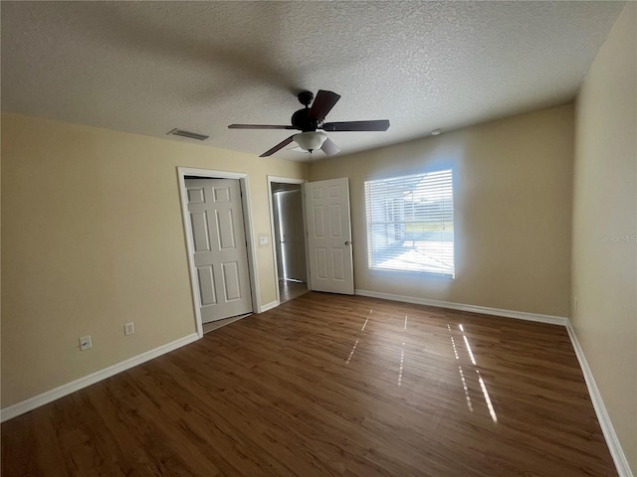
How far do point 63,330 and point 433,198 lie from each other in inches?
166

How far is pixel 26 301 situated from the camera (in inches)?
78.5

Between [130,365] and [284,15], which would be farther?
[130,365]

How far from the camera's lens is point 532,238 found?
9.30 ft

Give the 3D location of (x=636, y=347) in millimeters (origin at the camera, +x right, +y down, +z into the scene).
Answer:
(1427, 489, 1119)

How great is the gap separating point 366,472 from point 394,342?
145cm

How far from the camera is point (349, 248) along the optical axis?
4199mm

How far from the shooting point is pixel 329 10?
121 cm

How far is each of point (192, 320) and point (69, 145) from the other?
2.11m

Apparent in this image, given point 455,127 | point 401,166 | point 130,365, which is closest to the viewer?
point 130,365

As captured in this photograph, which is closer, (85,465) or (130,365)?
(85,465)

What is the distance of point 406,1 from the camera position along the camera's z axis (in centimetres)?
119

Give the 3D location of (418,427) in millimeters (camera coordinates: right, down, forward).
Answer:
(642, 1217, 1601)

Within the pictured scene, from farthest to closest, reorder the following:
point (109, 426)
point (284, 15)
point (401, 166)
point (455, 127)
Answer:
point (401, 166), point (455, 127), point (109, 426), point (284, 15)

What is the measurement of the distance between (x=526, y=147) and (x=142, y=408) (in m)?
4.45

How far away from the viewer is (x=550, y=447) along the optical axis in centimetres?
140

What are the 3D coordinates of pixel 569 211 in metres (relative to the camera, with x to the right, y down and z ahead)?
(2.65, -0.29, 2.63)

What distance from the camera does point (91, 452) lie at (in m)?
1.59

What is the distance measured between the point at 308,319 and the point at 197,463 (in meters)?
2.06

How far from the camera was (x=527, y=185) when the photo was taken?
282 centimetres

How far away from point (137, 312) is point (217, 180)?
6.02ft

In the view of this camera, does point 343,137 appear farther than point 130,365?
Yes

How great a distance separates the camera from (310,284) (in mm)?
4781
